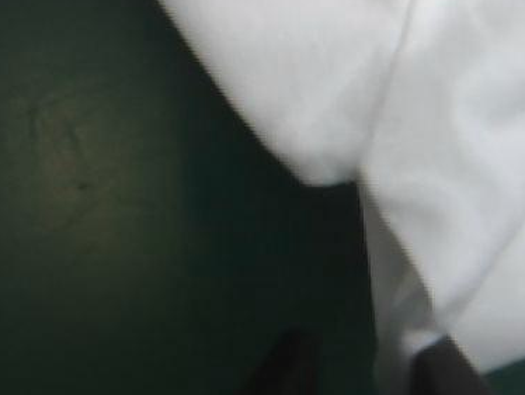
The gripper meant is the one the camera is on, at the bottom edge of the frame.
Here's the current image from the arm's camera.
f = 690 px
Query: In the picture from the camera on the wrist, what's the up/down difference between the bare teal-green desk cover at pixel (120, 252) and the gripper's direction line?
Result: Up by 0.5 cm.
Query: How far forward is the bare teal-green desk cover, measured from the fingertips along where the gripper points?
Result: About 4.1 cm.
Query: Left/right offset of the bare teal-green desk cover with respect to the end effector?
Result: Left by 5.5 cm.
